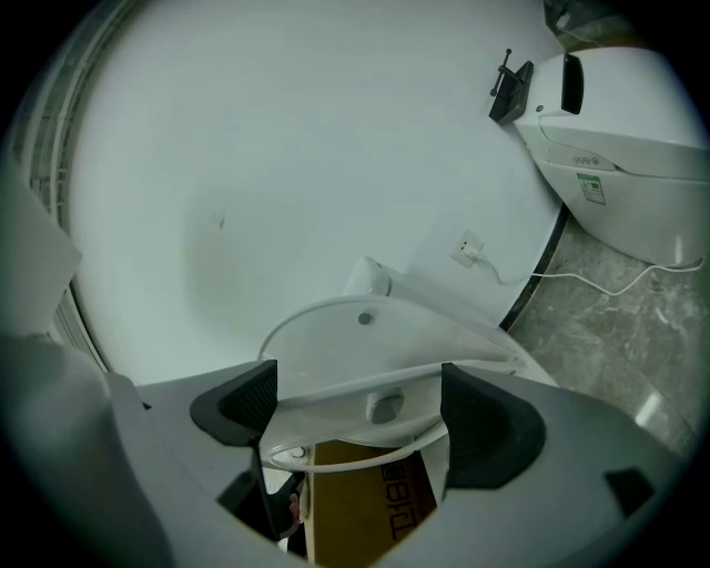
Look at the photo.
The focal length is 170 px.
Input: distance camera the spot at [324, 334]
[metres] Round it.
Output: roughly 0.19 metres
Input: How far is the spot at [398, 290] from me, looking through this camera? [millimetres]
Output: roughly 207 millimetres
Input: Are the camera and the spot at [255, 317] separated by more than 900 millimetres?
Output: no
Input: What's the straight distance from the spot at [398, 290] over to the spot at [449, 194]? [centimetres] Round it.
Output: roughly 32 centimetres
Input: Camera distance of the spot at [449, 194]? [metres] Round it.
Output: roughly 0.35 metres
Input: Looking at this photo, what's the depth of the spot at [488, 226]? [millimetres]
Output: roughly 382 millimetres
